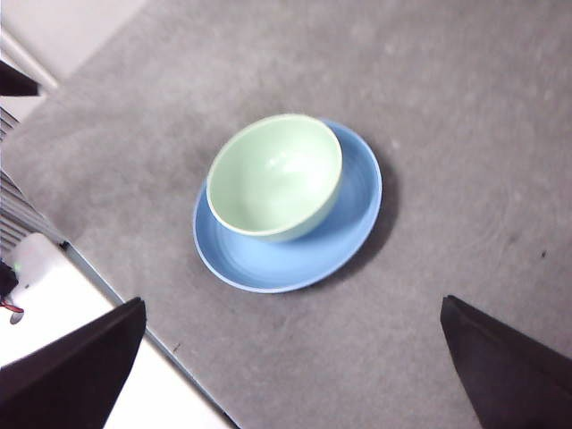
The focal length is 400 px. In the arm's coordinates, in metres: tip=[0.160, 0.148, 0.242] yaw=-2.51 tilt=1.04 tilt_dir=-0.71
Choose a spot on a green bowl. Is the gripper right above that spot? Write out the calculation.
Green bowl: pixel (273, 180)
Where the gripper would land: (402, 423)
Offset right in the picture ≈ -0.097 m
Offset up in the picture ≈ 0.232 m
Picture right, in the arm's axes = (cos(yaw), sin(yaw)) = (cos(-2.51), sin(-2.51)) = (-0.807, -0.590)
Picture up, in the arm's axes = (-sin(yaw), cos(yaw)) = (0.590, -0.807)
Move = offset right * picture right + offset up * picture up = -0.097 * (-0.807, -0.590) + 0.232 * (0.590, -0.807) = (0.215, -0.130) m
New position = tip + move = (0.160, 0.148) + (0.215, -0.130) = (0.375, 0.018) m
Distance to move = sqrt(0.215^2 + (-0.130)^2) = 0.251 m
Lined up (within 0.02 m)? 0.251 >= 0.02, so no
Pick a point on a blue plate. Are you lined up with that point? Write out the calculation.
Blue plate: pixel (253, 265)
Where the gripper would land: (402, 423)
Offset right in the picture ≈ -0.119 m
Offset up in the picture ≈ 0.140 m
Picture right, in the arm's axes = (cos(yaw), sin(yaw)) = (cos(-2.51), sin(-2.51)) = (-0.807, -0.590)
Picture up, in the arm's axes = (-sin(yaw), cos(yaw)) = (0.590, -0.807)
Move = offset right * picture right + offset up * picture up = -0.119 * (-0.807, -0.590) + 0.140 * (0.590, -0.807) = (0.179, -0.043) m
New position = tip + move = (0.160, 0.148) + (0.179, -0.043) = (0.339, 0.105) m
Distance to move = sqrt(0.179^2 + (-0.043)^2) = 0.184 m
Lined up (within 0.02 m)? 0.184 >= 0.02, so no
